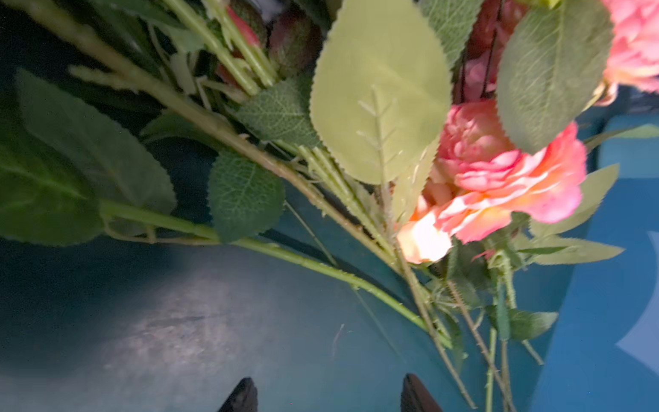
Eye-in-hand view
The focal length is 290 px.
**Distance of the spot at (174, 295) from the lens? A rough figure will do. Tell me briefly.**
13 cm, roughly.

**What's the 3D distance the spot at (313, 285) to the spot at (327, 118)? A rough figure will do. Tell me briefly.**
Just about 10 cm.

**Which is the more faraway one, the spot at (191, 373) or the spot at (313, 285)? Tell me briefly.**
The spot at (313, 285) is the farther one.

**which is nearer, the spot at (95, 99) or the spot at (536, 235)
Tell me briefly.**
It's the spot at (95, 99).

